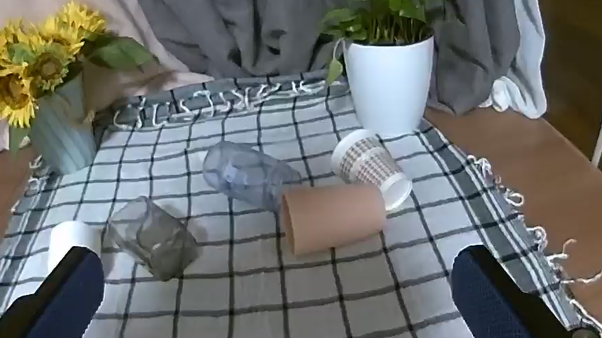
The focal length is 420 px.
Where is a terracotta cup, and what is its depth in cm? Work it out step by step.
Location: (322, 218)
Edges: (330, 185), (337, 246)
Size in pixels = √((337 − 330)² + (246 − 185)²) = 61 px
Real size ≈ 6.8 cm
Depth = focal length × real size ÷ size in pixels = 420 × 6.8 ÷ 61 = 46.8 cm
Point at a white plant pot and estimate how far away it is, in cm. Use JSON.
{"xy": [390, 79], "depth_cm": 58.5}
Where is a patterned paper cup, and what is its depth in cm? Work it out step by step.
Location: (360, 159)
Edges: (343, 138), (396, 207)
Size in pixels = √((396 − 343)² + (207 − 138)²) = 87 px
Real size ≈ 11.0 cm
Depth = focal length × real size ÷ size in pixels = 420 × 11.0 ÷ 87 = 53.1 cm
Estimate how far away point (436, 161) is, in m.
0.569
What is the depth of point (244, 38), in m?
0.747
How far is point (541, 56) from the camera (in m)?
0.587
